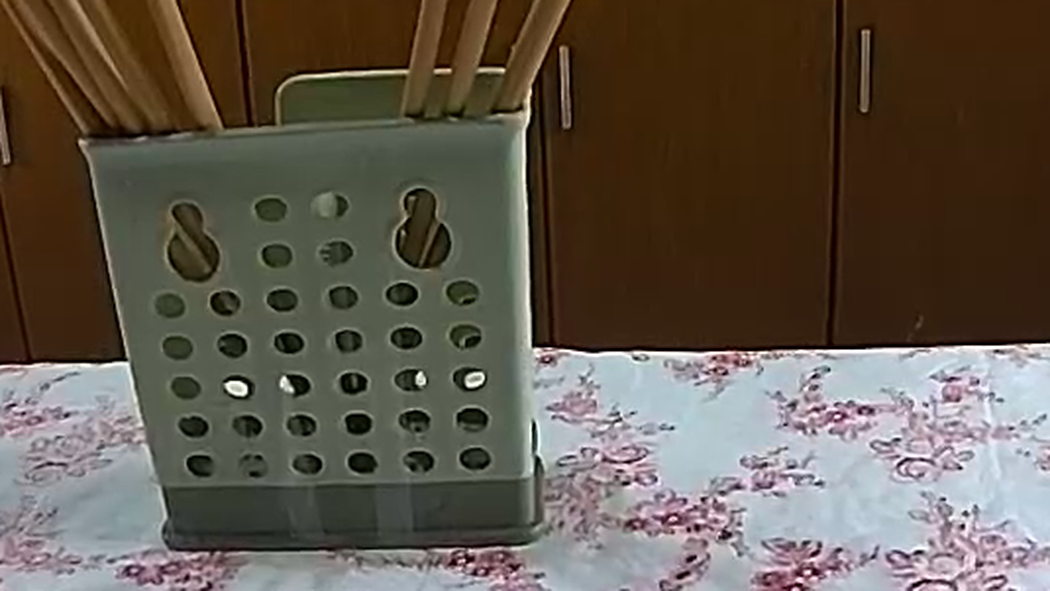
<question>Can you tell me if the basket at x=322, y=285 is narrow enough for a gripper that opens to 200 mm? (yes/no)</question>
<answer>yes</answer>
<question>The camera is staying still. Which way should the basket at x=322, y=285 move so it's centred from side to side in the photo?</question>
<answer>right</answer>
